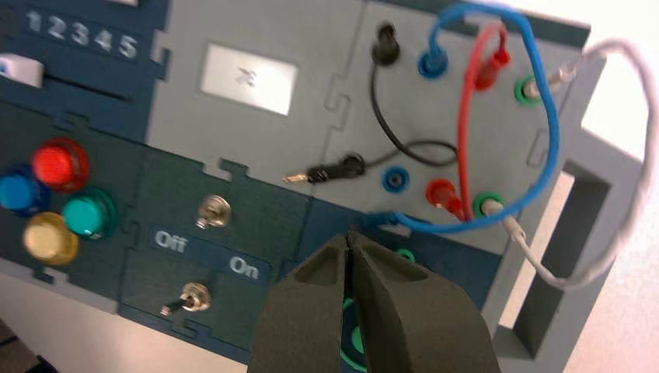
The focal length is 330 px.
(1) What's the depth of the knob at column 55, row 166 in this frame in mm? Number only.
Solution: 185
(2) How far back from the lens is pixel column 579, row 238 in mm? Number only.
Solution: 159
